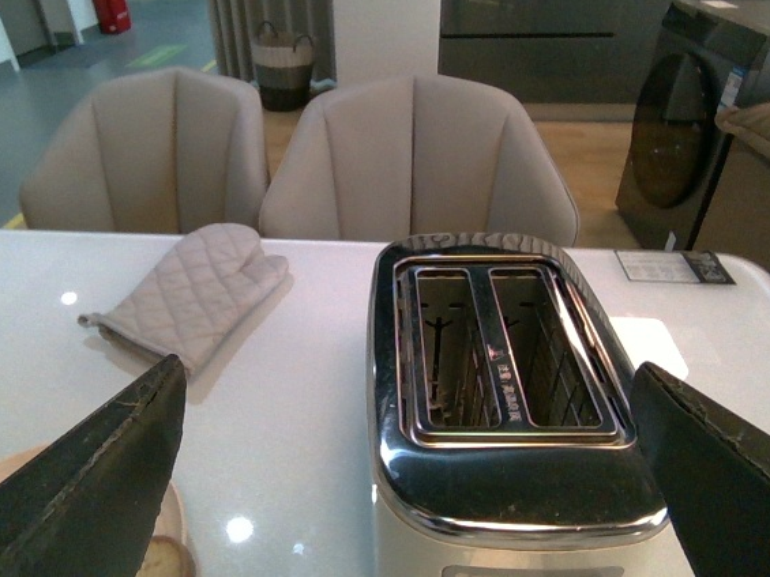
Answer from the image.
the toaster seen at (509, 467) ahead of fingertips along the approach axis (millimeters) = 98
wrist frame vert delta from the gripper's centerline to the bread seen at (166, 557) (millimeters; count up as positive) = -288
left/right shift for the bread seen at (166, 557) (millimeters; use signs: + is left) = 140
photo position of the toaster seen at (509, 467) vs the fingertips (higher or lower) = lower
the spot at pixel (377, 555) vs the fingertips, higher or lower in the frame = lower
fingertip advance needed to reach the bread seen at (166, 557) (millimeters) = 136
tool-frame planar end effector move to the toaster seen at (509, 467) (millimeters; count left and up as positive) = (-62, -148)
